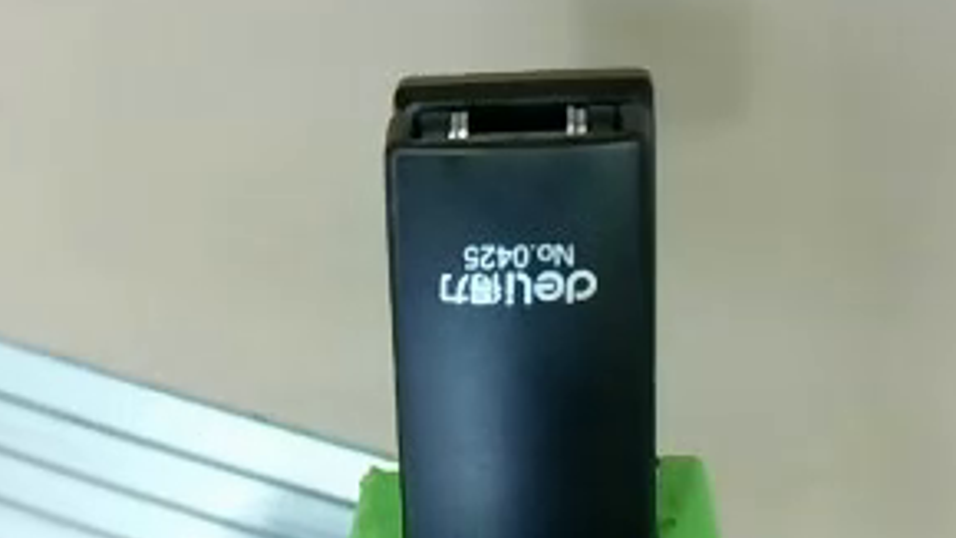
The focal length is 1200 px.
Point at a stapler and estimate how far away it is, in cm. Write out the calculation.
Position in the image: (525, 394)
Opposite edges: (403, 524), (653, 518)
Span in pixels = sqrt((653 - 403)**2 + (524 - 518)**2) = 250 px
True span ~ 2.6 cm
Depth = focal length * true span / span in pixels = 1200 * 2.6 / 250 = 12.5 cm
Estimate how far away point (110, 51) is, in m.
0.269
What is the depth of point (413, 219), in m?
0.117
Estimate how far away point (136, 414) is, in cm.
49.0
